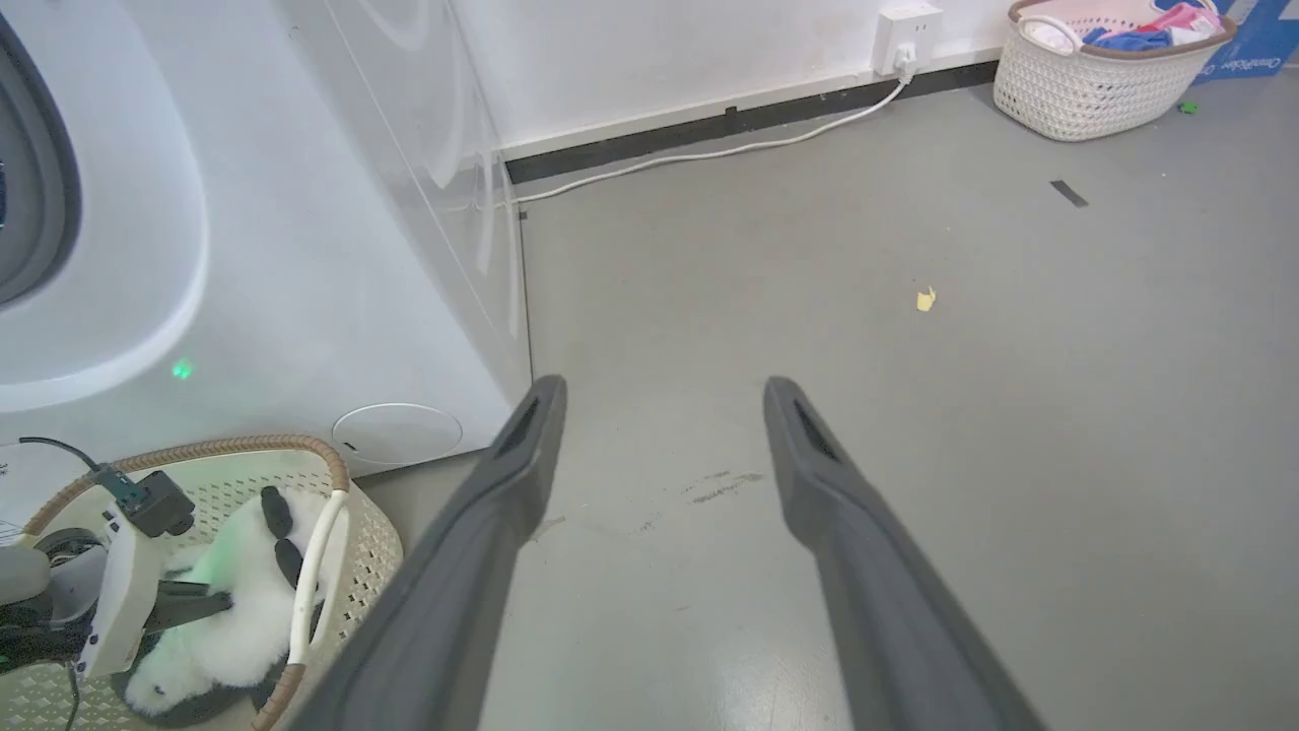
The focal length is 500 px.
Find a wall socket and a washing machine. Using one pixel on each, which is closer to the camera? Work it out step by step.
Wall socket: pixel (895, 26), depth: about 76.6 cm
Washing machine: pixel (264, 265), depth: about 30.3 cm
Depths: 30.3 < 76.6
Closer: washing machine
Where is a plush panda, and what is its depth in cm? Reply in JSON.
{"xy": [209, 663], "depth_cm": 35.8}
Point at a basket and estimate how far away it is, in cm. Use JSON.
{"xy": [1084, 92], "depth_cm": 71.0}
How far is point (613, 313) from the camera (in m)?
0.66
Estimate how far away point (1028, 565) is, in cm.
42.8
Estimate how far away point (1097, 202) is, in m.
0.69
